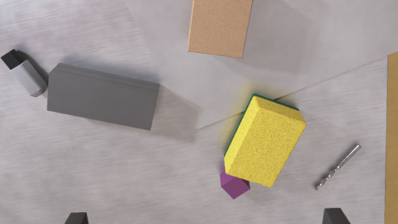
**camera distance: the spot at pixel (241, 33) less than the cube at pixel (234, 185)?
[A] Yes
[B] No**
[A] Yes

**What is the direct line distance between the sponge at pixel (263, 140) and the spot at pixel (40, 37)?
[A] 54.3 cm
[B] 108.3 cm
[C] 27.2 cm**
[C] 27.2 cm

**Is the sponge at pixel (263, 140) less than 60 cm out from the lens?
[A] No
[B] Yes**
[B] Yes

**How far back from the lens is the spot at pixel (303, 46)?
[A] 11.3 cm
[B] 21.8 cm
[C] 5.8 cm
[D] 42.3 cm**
[D] 42.3 cm

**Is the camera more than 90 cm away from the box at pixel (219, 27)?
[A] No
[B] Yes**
[A] No

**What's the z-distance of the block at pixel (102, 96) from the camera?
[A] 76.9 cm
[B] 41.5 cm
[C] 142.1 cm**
[B] 41.5 cm

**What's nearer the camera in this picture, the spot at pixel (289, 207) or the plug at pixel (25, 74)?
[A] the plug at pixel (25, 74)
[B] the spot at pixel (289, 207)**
[A] the plug at pixel (25, 74)

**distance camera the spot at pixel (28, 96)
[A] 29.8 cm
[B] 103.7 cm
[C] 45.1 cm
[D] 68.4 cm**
[C] 45.1 cm

